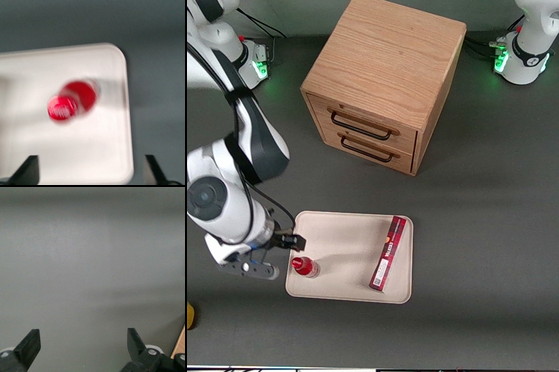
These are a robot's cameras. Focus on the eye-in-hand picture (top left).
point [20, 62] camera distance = 0.381 meters
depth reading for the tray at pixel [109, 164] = 0.380 meters
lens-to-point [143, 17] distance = 0.357 meters
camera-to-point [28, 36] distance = 0.377 meters
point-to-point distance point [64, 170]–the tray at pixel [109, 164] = 0.091 meters
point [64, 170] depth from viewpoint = 0.389 meters
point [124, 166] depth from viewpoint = 0.378 meters
